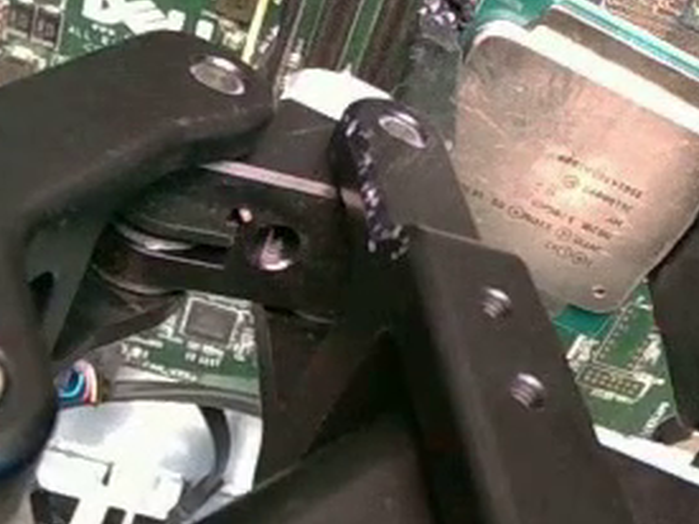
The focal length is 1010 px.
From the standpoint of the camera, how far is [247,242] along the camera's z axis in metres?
0.110

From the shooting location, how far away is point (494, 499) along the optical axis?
0.225 feet

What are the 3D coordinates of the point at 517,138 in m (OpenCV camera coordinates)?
(0.023, -0.017, 0.138)

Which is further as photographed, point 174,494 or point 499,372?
point 174,494

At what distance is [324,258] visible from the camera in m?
0.112

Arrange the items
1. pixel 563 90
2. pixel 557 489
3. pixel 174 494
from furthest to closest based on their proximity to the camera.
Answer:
1. pixel 174 494
2. pixel 563 90
3. pixel 557 489

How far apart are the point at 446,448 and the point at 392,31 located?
126mm

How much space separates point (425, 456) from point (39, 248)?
0.112ft

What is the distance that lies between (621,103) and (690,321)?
3.1 cm

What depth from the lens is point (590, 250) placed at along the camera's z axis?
14.5 centimetres

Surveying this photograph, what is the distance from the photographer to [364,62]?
0.193m

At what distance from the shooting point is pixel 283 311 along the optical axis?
11.4 cm

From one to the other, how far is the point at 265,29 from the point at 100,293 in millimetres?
99

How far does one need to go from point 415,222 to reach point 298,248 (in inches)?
0.71

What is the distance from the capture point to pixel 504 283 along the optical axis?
0.294 feet

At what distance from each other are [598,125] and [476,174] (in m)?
0.019

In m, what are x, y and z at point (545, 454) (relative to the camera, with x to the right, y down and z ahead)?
(0.014, 0.014, 0.073)

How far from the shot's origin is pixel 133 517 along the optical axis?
0.299 meters

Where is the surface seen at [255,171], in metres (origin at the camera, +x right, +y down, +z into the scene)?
(-0.010, -0.010, 0.108)

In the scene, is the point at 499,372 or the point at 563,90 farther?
the point at 563,90

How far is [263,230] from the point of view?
110 mm

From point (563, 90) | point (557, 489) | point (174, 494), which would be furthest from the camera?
point (174, 494)
